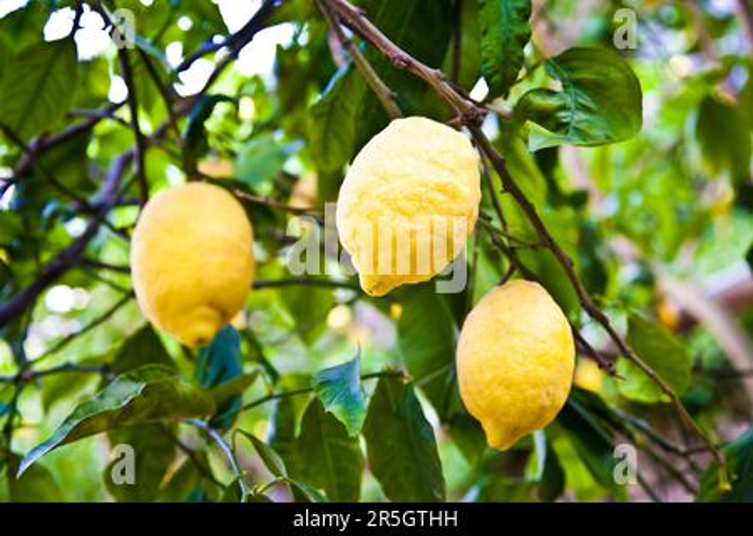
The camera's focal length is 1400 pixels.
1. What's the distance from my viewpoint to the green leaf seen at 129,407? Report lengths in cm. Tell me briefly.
Maybe 77.3 cm.
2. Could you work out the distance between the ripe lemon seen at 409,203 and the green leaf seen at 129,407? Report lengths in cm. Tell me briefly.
Around 21.2 cm, point to point.
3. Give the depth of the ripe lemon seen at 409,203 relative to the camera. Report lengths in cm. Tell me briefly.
Somewhere near 67.3 cm.
